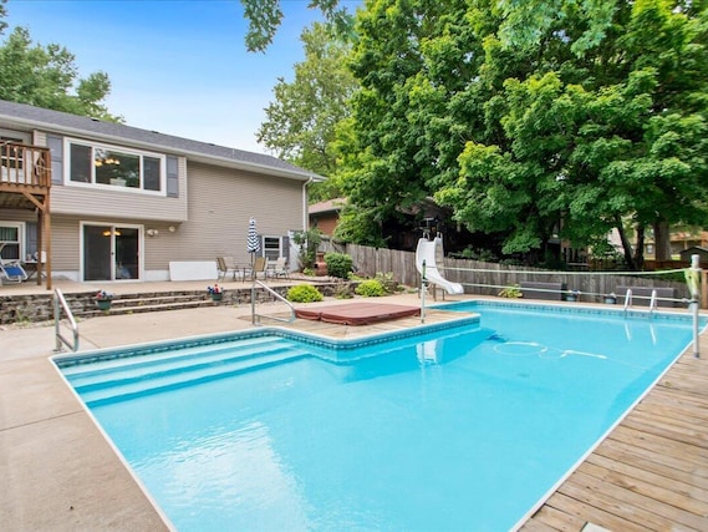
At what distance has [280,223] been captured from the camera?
16660 mm

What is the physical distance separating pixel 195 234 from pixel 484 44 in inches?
459

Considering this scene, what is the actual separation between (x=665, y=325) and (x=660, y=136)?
15.9ft

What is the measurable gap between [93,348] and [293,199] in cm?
1205

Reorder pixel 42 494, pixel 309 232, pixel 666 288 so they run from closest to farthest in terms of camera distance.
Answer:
pixel 42 494 < pixel 666 288 < pixel 309 232

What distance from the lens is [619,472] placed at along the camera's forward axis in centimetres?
247

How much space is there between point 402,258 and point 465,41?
813 cm

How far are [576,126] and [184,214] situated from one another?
1283 centimetres

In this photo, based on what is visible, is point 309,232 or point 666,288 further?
point 309,232

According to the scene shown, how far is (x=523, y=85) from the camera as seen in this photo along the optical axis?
11264mm

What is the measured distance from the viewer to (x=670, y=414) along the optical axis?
3.37 metres

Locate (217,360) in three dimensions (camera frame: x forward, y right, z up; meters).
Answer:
(6.29, -2.18, -1.51)

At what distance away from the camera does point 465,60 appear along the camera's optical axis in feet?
46.8

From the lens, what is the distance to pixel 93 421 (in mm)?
3278

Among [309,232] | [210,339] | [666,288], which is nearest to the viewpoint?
[210,339]

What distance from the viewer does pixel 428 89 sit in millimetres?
13992

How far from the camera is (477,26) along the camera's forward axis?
12.9 meters

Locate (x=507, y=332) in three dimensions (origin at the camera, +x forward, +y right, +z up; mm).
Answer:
(8916, 3529, -1518)

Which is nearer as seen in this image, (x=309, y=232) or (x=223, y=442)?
(x=223, y=442)

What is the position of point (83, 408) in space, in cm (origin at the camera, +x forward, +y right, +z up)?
(357, -242, -127)

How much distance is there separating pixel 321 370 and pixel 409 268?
9.84 metres

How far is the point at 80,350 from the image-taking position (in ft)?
18.4

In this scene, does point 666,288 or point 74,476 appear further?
point 666,288
